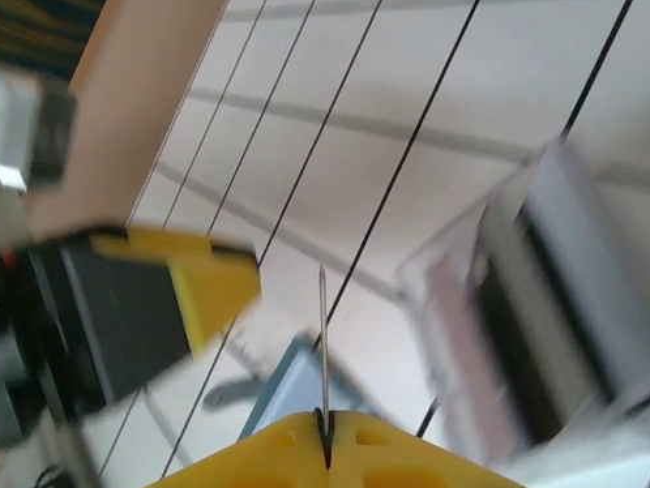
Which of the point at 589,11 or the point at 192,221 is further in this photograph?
the point at 192,221

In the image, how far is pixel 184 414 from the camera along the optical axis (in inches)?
17.12

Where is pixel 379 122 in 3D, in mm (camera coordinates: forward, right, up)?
(372, 39, 87)

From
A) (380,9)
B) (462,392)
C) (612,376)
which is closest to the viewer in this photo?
(612,376)

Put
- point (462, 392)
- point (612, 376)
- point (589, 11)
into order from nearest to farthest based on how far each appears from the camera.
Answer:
point (612, 376)
point (462, 392)
point (589, 11)

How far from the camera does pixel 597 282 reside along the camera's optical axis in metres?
0.17

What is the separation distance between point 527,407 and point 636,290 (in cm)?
5.5

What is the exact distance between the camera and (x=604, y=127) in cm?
25.2

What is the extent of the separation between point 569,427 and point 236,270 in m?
0.13

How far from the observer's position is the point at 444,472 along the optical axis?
0.07 meters

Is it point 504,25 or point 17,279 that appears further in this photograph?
point 504,25

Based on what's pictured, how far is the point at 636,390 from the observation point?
158mm

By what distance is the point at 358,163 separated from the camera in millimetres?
374

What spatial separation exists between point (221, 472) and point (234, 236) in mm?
405

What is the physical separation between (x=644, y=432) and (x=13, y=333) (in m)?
0.23

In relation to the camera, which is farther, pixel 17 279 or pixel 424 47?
pixel 424 47

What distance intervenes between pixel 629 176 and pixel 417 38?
191 mm

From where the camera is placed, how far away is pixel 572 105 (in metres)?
0.27

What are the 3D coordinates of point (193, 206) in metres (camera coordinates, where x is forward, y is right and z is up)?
(0.540, -0.138, 0.039)

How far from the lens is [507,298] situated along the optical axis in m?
0.20

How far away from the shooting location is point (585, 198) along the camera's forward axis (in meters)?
0.18

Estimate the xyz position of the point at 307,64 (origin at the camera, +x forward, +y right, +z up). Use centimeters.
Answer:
(46.6, -1.6, 16.1)

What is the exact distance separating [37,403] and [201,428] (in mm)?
247
